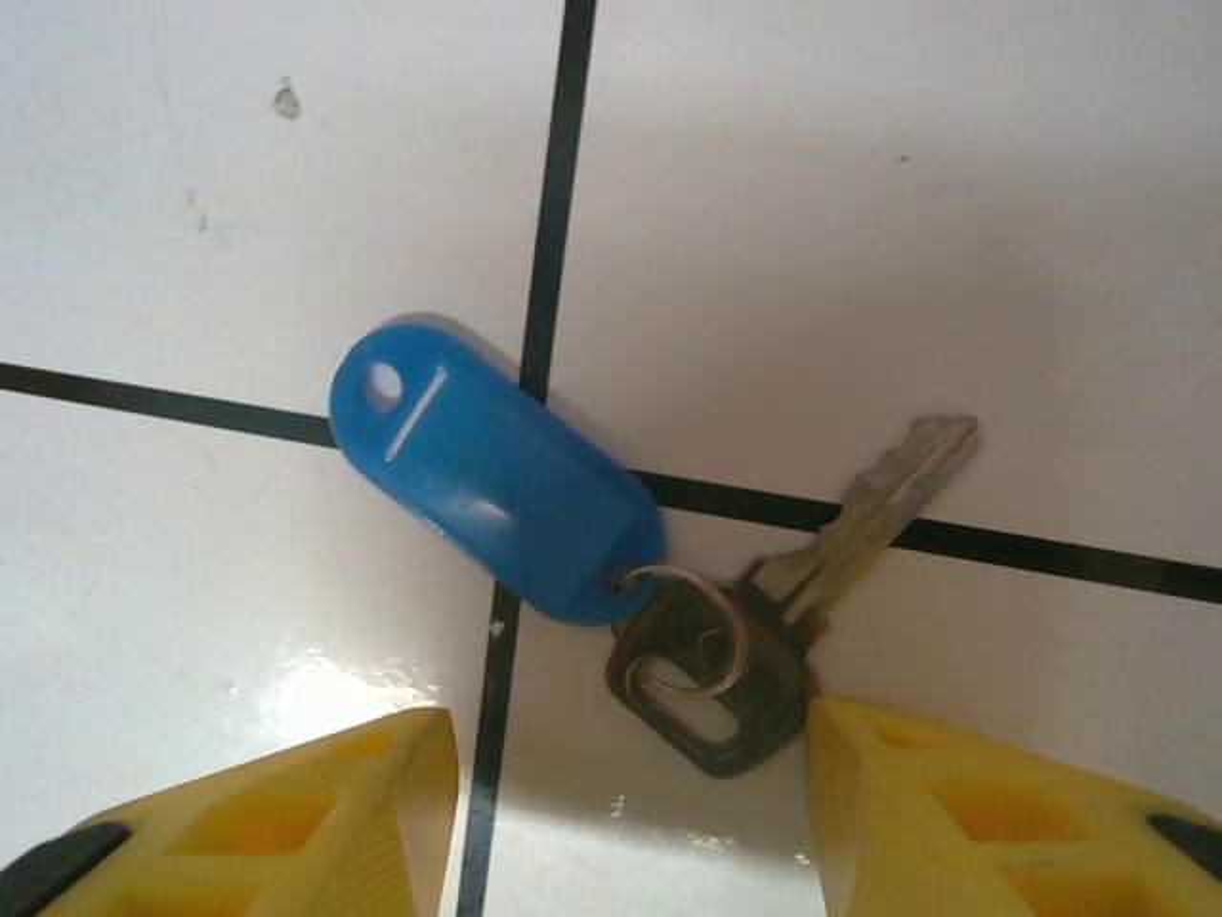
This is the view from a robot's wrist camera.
Is the blue plastic tag seen at 461,447 less wide than 0.0099 m? -> No.
To place the blue plastic tag seen at 461,447 at the key seen at 787,593, which direction across the image would it travel, left or right? -> Right.
To reach the blue plastic tag seen at 461,447 in this image, which way should the key seen at 787,593 go vertically? -> Up.
